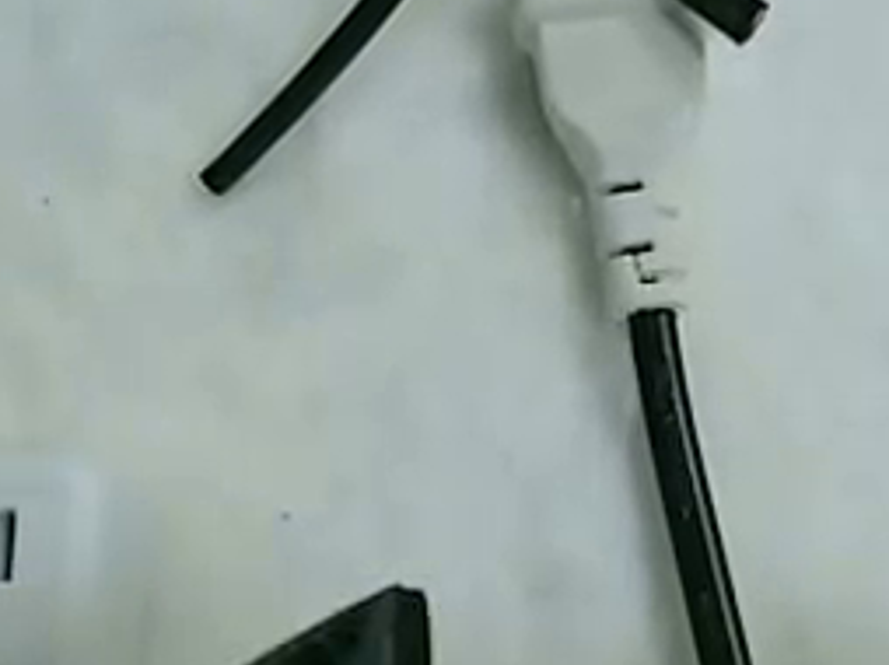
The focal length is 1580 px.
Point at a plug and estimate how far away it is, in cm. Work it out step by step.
Position in the image: (610, 43)
Edges: (549, 126), (705, 74)
Size in the image = sqrt((705 - 549)**2 + (126 - 74)**2) = 164 px
Actual size ~ 1.8 cm
Depth = focal length * actual size / size in the image = 1580 * 1.8 / 164 = 17.3 cm
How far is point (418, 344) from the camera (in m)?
0.178
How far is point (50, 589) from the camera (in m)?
0.150
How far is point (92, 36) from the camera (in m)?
0.191
